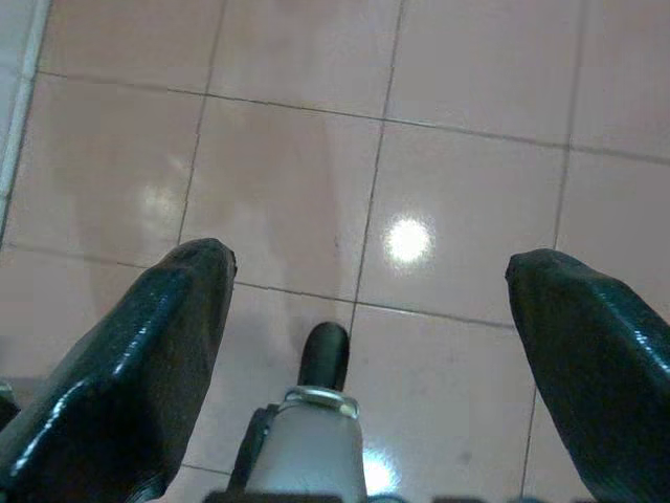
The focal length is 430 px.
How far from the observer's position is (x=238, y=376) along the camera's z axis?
0.663 meters

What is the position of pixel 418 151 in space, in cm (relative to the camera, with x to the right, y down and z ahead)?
(13.3, -15.2, 67.6)

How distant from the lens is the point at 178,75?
0.694m

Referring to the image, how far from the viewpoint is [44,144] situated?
69.3cm

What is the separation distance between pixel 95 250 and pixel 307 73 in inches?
17.51

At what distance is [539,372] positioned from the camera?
88 millimetres

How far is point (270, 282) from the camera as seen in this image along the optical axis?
0.670 meters

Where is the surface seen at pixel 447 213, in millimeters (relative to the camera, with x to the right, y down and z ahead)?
(178, -53, 667)

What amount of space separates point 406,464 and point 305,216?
411mm

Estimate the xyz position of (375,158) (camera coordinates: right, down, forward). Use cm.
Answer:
(6.5, -14.0, 67.7)

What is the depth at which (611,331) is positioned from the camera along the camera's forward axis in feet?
0.216

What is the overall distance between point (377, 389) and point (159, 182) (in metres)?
0.476

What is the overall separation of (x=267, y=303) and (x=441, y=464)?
361 mm

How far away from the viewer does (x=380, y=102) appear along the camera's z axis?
2.240 ft

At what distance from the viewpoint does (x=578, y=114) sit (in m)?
0.676

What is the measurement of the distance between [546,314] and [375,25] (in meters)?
0.714

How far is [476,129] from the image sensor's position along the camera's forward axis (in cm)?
67.6

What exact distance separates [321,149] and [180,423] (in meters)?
0.636
